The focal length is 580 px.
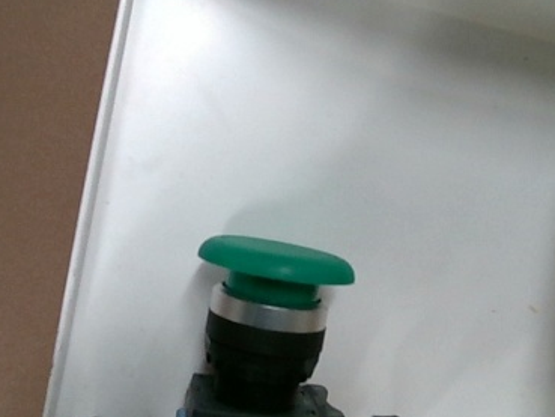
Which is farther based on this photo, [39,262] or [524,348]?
[39,262]

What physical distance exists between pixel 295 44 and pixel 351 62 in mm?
17

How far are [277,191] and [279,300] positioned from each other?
0.04 meters

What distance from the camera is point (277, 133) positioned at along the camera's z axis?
16.4 centimetres

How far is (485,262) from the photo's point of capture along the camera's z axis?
17.4 cm

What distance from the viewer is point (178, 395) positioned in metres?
0.16

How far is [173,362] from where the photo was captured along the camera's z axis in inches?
6.21

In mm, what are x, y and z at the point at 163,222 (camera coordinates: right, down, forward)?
(-31, 4, 158)

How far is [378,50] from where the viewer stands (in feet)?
0.56

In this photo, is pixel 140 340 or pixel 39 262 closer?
pixel 140 340

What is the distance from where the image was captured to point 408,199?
0.558ft

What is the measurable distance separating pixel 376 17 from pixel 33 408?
19.8 cm

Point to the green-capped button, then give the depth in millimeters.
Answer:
(254, 372), 133 millimeters

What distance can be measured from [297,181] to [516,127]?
0.227 feet

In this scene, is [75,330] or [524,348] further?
[524,348]

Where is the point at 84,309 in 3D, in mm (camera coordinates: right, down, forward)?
(-51, 27, 153)

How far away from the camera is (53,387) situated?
0.15 meters

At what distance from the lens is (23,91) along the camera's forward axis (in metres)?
0.23
